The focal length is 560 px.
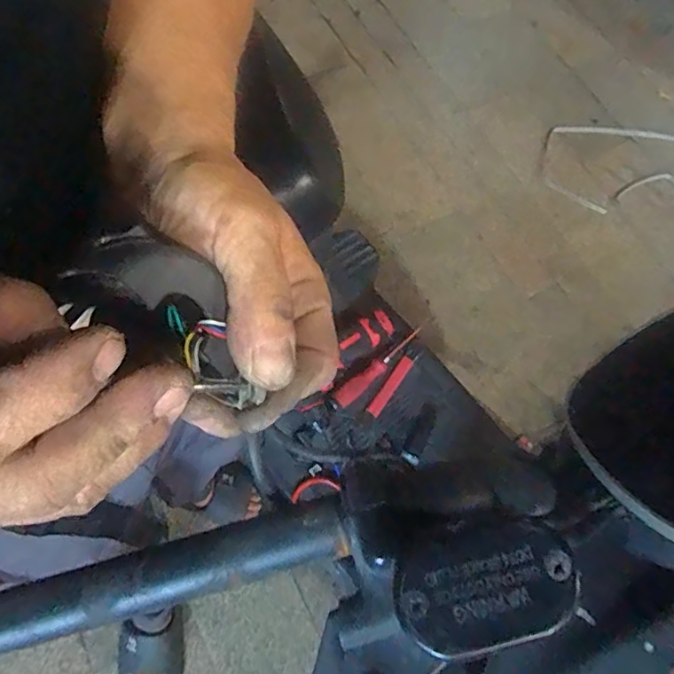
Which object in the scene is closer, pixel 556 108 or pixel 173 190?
pixel 173 190

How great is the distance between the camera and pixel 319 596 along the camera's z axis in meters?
1.08

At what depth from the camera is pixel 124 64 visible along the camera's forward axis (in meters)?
0.25

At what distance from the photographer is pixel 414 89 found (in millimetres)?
1585

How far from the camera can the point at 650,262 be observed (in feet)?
4.66

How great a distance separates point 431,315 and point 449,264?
149 mm

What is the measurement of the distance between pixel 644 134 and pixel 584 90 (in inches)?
8.53

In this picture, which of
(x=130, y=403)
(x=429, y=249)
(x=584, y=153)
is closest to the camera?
(x=130, y=403)

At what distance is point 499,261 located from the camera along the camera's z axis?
54.96 inches

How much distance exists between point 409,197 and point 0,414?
140.3cm

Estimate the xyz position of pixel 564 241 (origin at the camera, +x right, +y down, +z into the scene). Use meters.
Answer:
(0.581, -0.244, 1.429)

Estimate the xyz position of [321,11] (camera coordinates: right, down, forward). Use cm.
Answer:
(-4.6, -95.6, 164.5)

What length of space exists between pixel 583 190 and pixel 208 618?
53.50 inches

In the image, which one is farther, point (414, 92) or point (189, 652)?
point (414, 92)

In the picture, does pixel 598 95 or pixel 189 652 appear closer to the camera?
pixel 189 652

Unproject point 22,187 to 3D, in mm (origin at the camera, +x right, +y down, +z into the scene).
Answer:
(-127, -61, 226)

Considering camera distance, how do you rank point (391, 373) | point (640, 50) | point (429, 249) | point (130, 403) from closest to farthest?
point (130, 403) < point (391, 373) < point (429, 249) < point (640, 50)

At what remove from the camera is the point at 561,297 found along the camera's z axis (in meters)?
1.36

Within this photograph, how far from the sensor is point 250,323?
186mm

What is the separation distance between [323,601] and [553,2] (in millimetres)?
1860

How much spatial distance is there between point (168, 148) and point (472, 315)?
3.859ft

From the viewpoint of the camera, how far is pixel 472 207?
144.5 cm

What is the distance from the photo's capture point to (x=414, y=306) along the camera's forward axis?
133.7 centimetres
